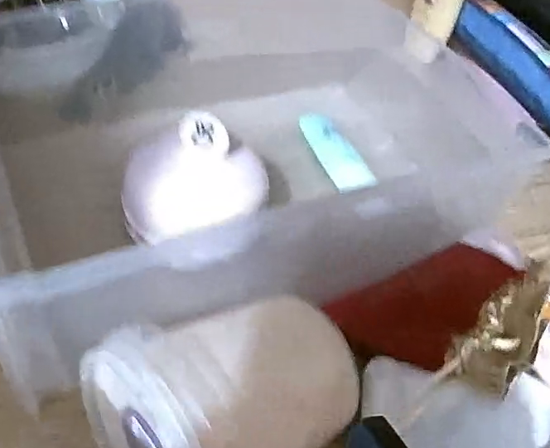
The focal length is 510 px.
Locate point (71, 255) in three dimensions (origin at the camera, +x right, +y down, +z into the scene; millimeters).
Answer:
(-87, 13, 206)

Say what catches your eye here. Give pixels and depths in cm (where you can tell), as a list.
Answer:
- pink cup [216, 402]: 11.4 cm
- clear bin [324, 245]

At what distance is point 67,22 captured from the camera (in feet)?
0.718

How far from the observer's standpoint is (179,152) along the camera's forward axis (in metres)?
0.197

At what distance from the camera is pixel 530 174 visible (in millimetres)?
233

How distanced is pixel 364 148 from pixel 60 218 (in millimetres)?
183

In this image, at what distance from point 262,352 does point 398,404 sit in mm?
56

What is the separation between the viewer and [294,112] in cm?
31.6

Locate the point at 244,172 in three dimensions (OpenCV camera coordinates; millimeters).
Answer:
(-12, -20, 201)

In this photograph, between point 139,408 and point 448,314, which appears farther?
point 448,314

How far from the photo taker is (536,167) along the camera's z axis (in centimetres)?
22.6

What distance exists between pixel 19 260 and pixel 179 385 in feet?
0.385

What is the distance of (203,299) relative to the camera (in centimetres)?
16.3

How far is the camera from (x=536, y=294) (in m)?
0.160

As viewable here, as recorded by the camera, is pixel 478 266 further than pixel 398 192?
Yes

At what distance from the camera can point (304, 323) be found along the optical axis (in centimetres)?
14.9

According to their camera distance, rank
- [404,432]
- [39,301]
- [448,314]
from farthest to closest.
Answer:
[448,314], [404,432], [39,301]
